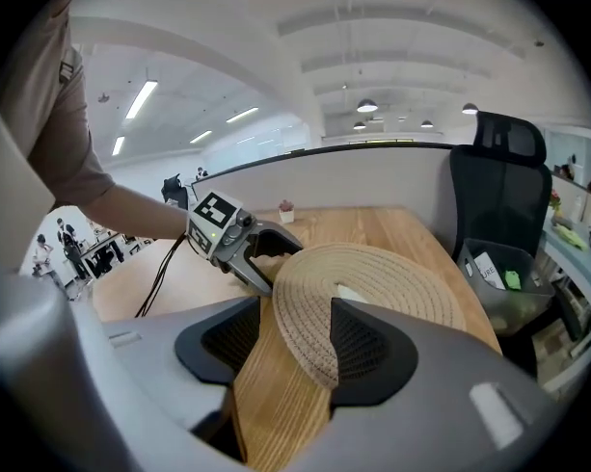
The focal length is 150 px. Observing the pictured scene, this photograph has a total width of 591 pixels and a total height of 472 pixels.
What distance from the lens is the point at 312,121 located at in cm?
409.7

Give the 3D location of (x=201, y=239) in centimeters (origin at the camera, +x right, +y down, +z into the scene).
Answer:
(-14.5, 0.6, 20.2)

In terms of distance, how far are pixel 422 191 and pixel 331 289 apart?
62.7 centimetres

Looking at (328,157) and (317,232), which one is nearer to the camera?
(317,232)

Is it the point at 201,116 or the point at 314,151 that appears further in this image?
the point at 201,116

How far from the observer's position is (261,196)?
748mm

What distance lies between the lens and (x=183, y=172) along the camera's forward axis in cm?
512.1

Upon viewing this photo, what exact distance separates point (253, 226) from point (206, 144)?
7.673 metres

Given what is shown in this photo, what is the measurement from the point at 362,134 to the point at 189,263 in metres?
7.144

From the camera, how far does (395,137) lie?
452.6 cm

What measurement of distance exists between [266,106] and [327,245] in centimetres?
601.8

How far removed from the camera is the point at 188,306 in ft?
0.806

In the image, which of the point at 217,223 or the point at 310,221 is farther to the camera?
the point at 310,221

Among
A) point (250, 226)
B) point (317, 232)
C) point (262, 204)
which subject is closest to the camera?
point (250, 226)

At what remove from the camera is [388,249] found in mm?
318

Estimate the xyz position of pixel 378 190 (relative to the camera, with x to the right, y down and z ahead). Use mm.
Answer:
(347, -189, 544)

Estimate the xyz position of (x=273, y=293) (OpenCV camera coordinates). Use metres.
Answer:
(-0.030, 0.079, 0.193)

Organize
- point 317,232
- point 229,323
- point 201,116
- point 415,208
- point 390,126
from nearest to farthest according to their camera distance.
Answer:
point 229,323 < point 317,232 < point 415,208 < point 201,116 < point 390,126

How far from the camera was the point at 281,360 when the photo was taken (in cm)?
15.6

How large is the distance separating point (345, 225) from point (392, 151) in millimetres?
361

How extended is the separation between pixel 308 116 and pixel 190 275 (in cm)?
501.0

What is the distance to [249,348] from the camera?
80 mm

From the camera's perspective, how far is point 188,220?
0.190 meters
